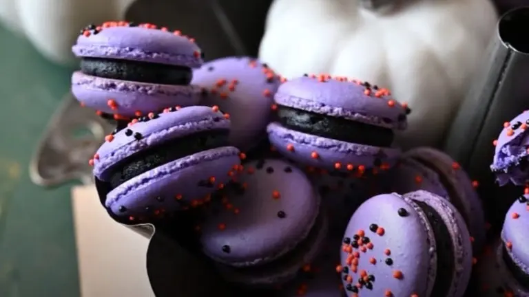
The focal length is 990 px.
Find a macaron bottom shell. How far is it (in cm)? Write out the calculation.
Location: (174, 183)
Endpoints: (107, 207), (239, 160)
Size in pixels = sqrt((239 - 107)^2 + (207 - 160)^2) = 140 px
True size: about 4.4 cm
Distance from the camera = focal length * true size / size in pixels = 990 * 4.4 / 140 = 31.1 cm
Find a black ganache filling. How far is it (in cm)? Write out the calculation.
Location: (166, 154)
Endpoints: (111, 174), (228, 132)
Size in pixels = sqrt((228 - 111)^2 + (174 - 132)^2) = 124 px
True size: about 3.9 cm
Distance from the camera = focal length * true size / size in pixels = 990 * 3.9 / 124 = 31.1 cm
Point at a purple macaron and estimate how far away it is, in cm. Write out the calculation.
Location: (166, 162)
Endpoints: (100, 183), (226, 139)
Size in pixels = sqrt((226 - 100)^2 + (183 - 139)^2) = 133 px
True size: about 4.3 cm
Distance from the camera = focal length * true size / size in pixels = 990 * 4.3 / 133 = 32.0 cm
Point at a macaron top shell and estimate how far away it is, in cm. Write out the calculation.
Location: (156, 133)
Endpoints: (94, 158), (219, 111)
Size in pixels = sqrt((219 - 94)^2 + (158 - 111)^2) = 134 px
True size: about 4.2 cm
Distance from the camera = focal length * true size / size in pixels = 990 * 4.2 / 134 = 31.0 cm
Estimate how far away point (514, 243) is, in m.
0.310
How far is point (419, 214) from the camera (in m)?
0.311
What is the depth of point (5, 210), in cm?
43.4
